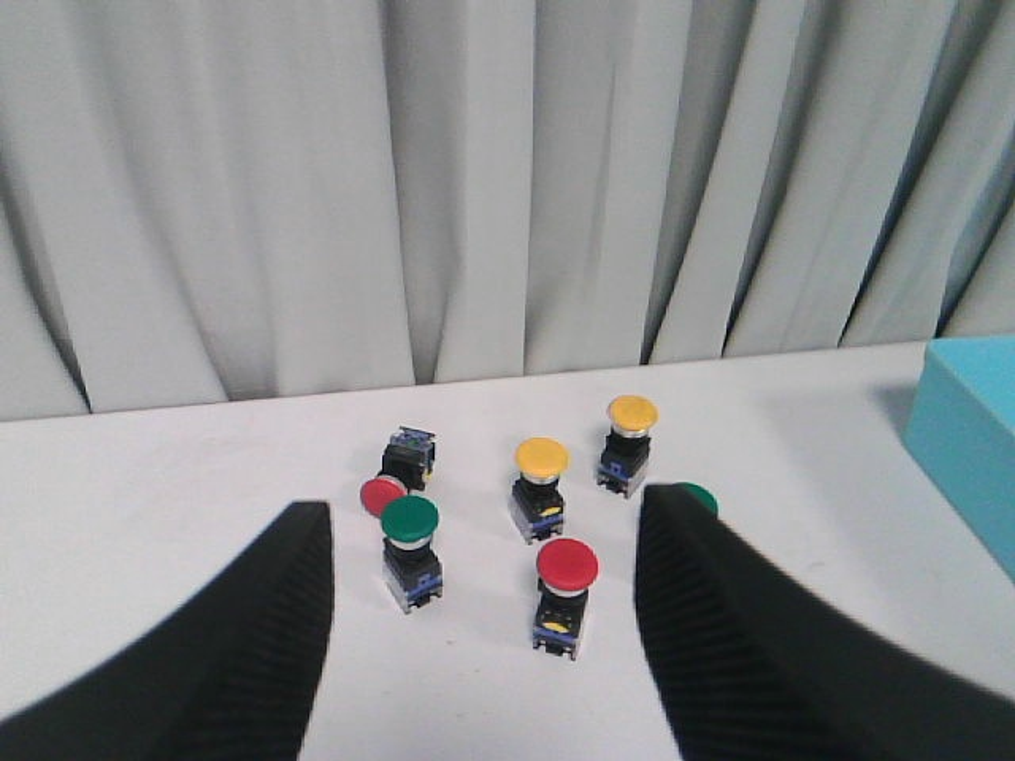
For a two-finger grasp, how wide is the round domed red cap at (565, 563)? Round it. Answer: about 4 centimeters
